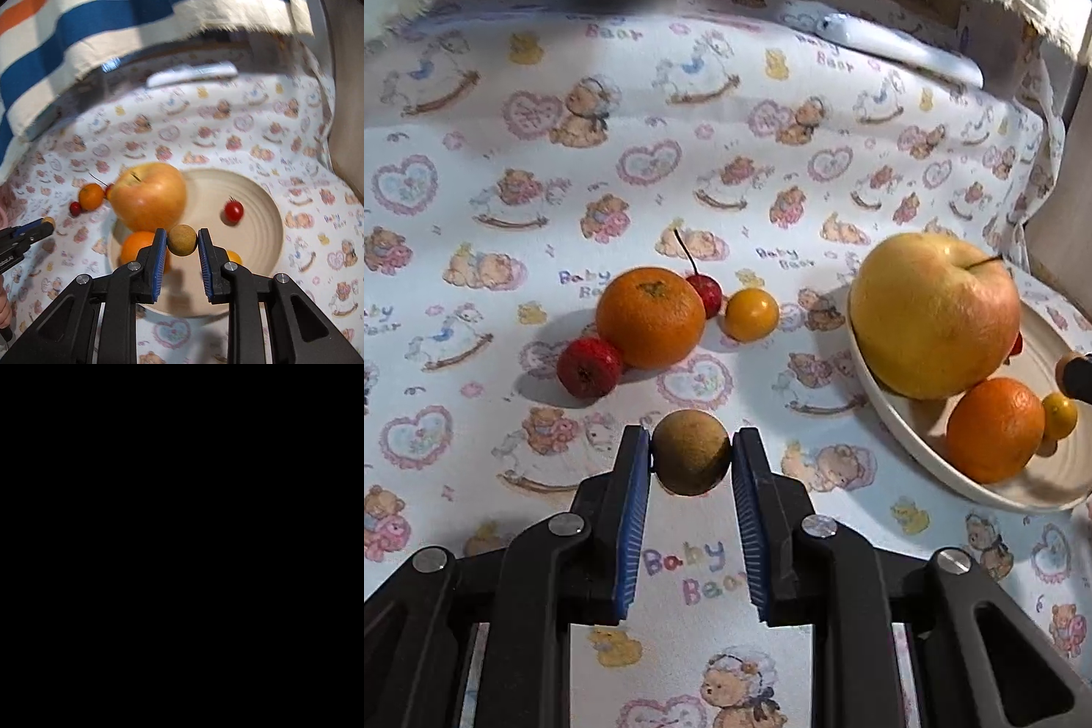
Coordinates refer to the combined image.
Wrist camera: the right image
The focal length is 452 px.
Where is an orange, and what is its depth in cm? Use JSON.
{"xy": [652, 315], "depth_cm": 19.4}
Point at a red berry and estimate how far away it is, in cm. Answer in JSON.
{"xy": [588, 366], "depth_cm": 18.5}
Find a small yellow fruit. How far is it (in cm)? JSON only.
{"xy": [751, 315], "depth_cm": 22.3}
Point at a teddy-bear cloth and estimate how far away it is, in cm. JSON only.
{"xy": [453, 243], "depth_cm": 22.9}
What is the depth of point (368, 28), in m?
0.106
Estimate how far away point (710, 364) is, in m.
0.223
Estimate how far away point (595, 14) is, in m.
0.190
